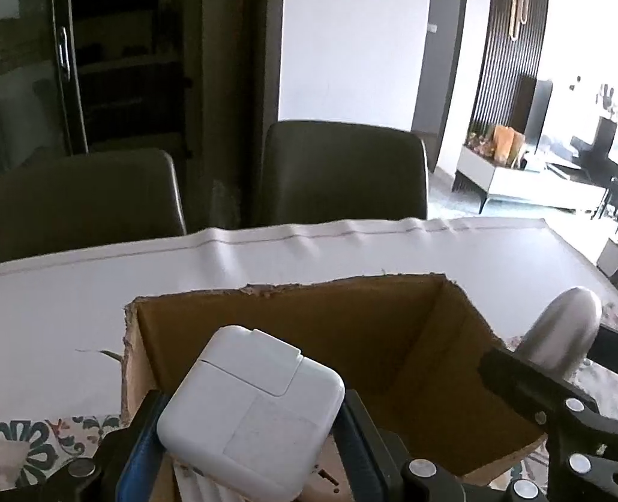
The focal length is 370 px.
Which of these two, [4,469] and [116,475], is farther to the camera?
[4,469]

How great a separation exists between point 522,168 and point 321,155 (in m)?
2.387

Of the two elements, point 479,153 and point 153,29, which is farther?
point 479,153

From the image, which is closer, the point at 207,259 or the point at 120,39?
the point at 207,259

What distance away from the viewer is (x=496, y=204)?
2562 millimetres

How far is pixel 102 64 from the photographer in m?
1.153

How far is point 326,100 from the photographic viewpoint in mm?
1342

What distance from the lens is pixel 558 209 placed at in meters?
2.809

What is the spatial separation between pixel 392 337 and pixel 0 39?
5.033 feet

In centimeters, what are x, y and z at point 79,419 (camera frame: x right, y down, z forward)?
(-21.6, 15.7, 27.4)

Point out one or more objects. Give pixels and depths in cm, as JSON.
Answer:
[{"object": "open cardboard box", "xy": [410, 335], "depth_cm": 30.5}, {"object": "white square power adapter", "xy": [249, 413], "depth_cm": 8.9}]

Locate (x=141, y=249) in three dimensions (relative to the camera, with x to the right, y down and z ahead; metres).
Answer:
(-0.243, -0.007, 0.503)

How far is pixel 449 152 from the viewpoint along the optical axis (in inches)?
111.11

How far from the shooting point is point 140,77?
1.262 metres

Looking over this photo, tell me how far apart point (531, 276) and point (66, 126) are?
1.497 m

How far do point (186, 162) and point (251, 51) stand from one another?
0.574 meters

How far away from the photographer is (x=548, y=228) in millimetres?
780

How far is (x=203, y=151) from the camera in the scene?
60.18 inches
